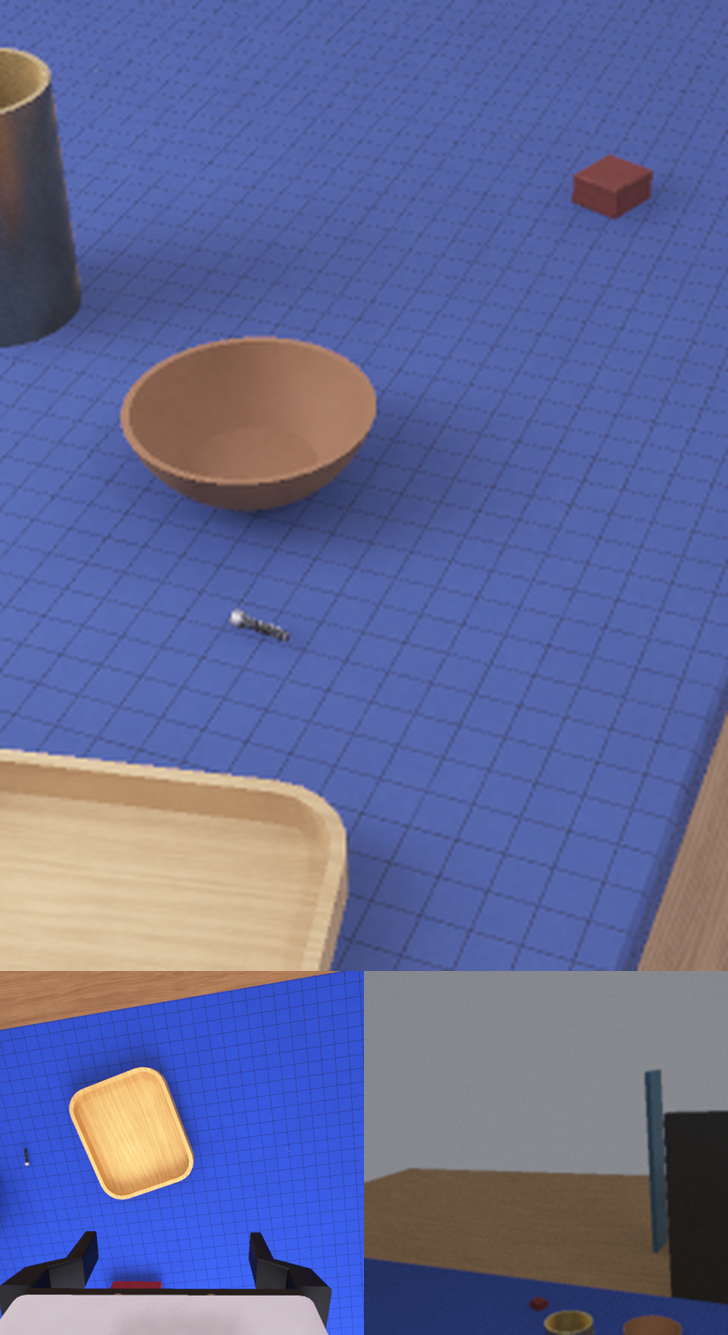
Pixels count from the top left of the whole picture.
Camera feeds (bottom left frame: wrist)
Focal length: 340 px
The tray located at (132, 1132) sits on which side of the fingers, left or right? Left.
How far does the arm still need to advance before the fingertips are even with the bolt located at (26, 1156)? Report lengths in mm. 258 millimetres.
The bolt located at (26, 1156) is on the left or the right of the end effector? Left.
depth of the tray located at (132, 1132)
Report lengths in mm. 416 millimetres.
